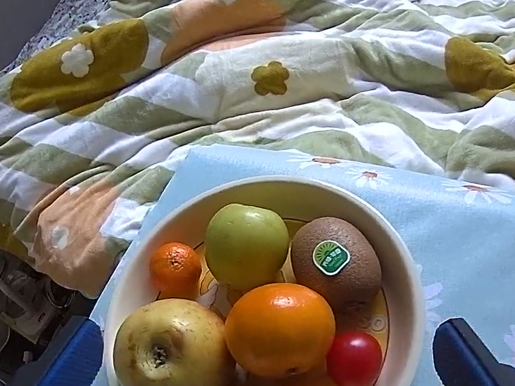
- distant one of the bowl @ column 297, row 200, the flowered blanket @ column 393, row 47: flowered blanket
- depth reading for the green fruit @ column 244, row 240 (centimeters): 23.2
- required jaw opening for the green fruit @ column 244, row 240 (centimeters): 5.1
